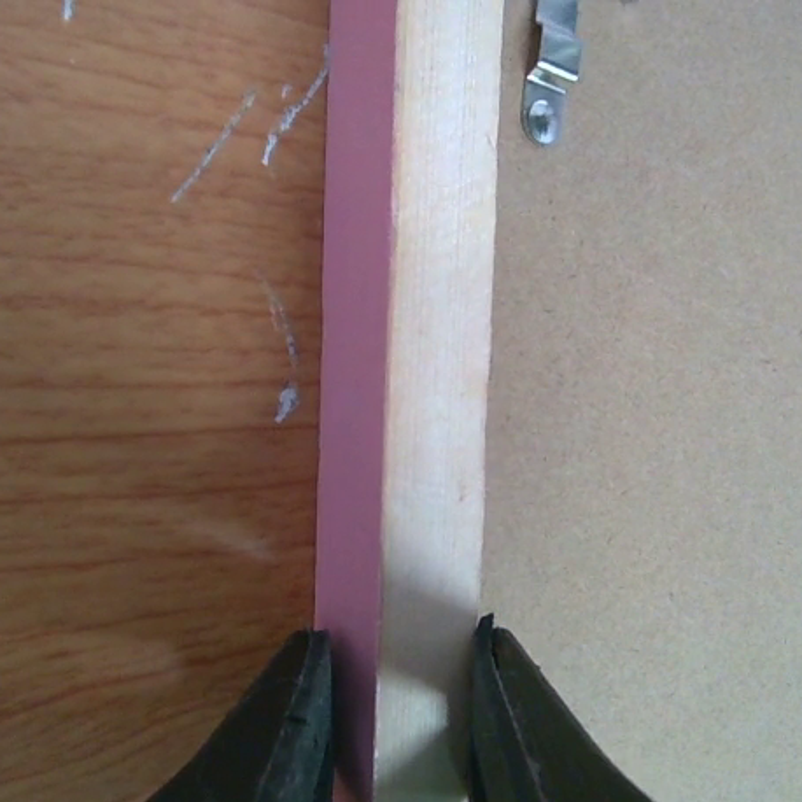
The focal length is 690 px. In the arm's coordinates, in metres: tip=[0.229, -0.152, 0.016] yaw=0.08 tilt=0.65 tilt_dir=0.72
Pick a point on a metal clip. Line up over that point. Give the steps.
Metal clip: pixel (555, 70)
Spot straight below the gripper: (397, 673)
Gap right in the image ≈ 0.031 m
Gap up in the image ≈ 0.089 m
Image right, in the arm's axes = (cos(yaw), sin(yaw)) = (cos(0.08), sin(0.08)) = (0.997, 0.080)
Image up, in the arm's axes = (-sin(yaw), cos(yaw)) = (-0.080, 0.997)
Move = gap right × image right + gap up × image up = 0.031 × (0.997, 0.080) + 0.089 × (-0.080, 0.997) = (0.024, 0.091) m
New position = tip + move = (0.229, -0.152) + (0.024, 0.091) = (0.253, -0.061) m
Length of the move = √(0.024² + 0.091²) = 0.094 m
Lined up to begin with (within 0.02 m)? 0.094 ≥ 0.02, so no
